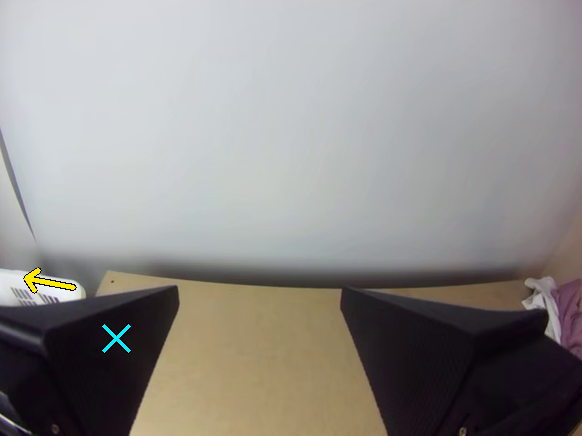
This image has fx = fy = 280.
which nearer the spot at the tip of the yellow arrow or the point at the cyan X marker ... The point at the cyan X marker.
